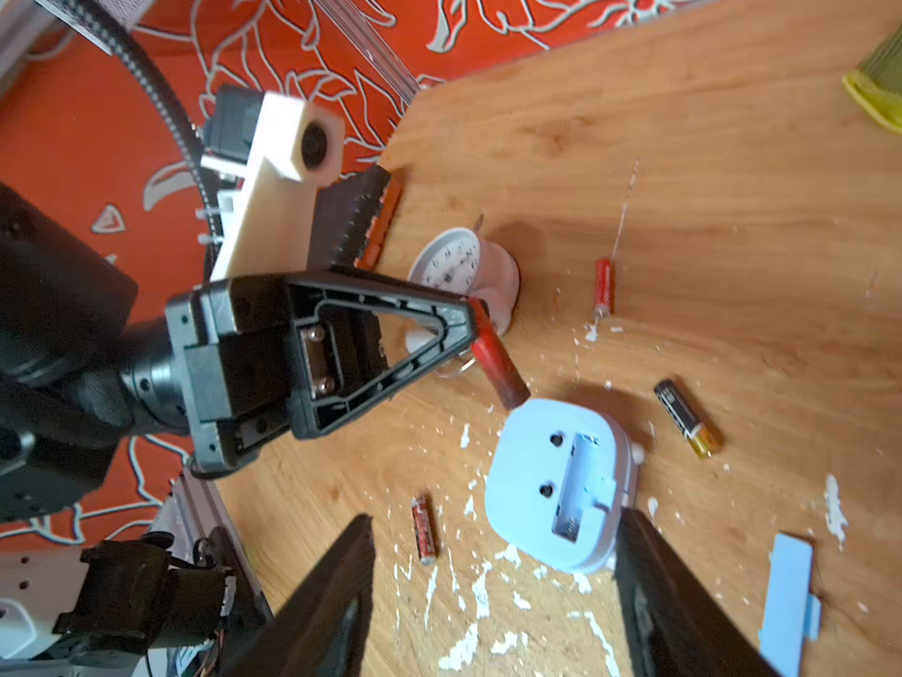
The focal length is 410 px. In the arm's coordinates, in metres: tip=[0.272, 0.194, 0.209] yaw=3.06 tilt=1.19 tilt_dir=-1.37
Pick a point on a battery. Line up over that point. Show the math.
Battery: at (423, 527)
Going straight down, the gripper lands at: (703, 590)
Offset right in the image ≈ -0.201 m
Offset up in the image ≈ 0.043 m
Image right, in the arm's axes = (cos(yaw), sin(yaw)) = (cos(3.06), sin(3.06)) = (-0.997, 0.082)
Image up, in the arm's axes = (-sin(yaw), cos(yaw)) = (-0.082, -0.997)
Move = offset right × image right + offset up × image up = -0.201 × (-0.997, 0.082) + 0.043 × (-0.082, -0.997) = (0.197, -0.059) m
Target = tip + move = (0.272, 0.194) + (0.197, -0.059) = (0.469, 0.135) m
Length of the move = √(0.197² + (-0.059)²) = 0.206 m
Lined up already (within 0.02 m)? 0.206 ≥ 0.02, so no
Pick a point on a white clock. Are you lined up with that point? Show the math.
White clock: at (464, 265)
Going straight down, the gripper lands at: (703, 590)
Offset right in the image ≈ -0.144 m
Offset up in the image ≈ 0.247 m
Image right, in the arm's axes = (cos(yaw), sin(yaw)) = (cos(3.06), sin(3.06)) = (-0.997, 0.082)
Image up, in the arm's axes = (-sin(yaw), cos(yaw)) = (-0.082, -0.997)
Move = offset right × image right + offset up × image up = -0.144 × (-0.997, 0.082) + 0.247 × (-0.082, -0.997) = (0.123, -0.258) m
Target = tip + move = (0.272, 0.194) + (0.123, -0.258) = (0.395, -0.064) m
Length of the move = √(0.123² + (-0.258)²) = 0.286 m
Lined up (within 0.02 m)? 0.286 ≥ 0.02, so no
